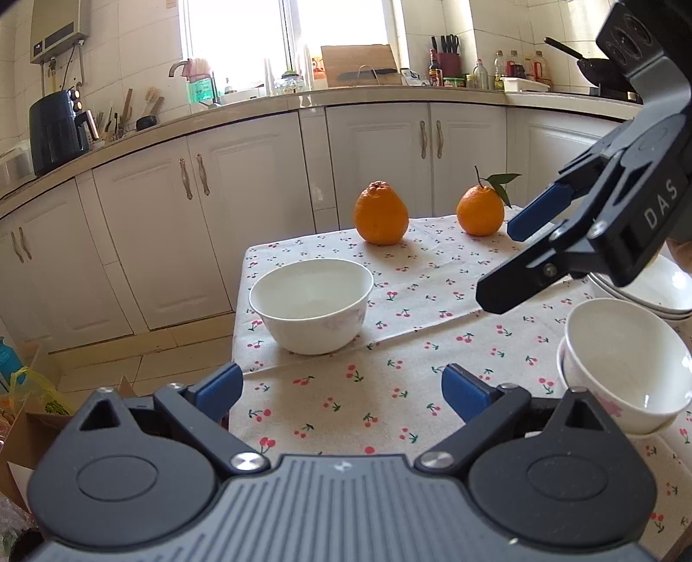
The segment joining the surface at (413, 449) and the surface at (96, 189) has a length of 1190 mm.
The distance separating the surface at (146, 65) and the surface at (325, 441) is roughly 1666 mm.
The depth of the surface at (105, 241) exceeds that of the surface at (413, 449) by 733 mm.
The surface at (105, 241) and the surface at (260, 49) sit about 1135 mm from each other.
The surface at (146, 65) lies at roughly 1009 mm from the camera.
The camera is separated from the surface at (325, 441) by 207 mm.
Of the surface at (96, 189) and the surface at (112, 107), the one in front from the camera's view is the surface at (96, 189).
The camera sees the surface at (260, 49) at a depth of 1209 mm.
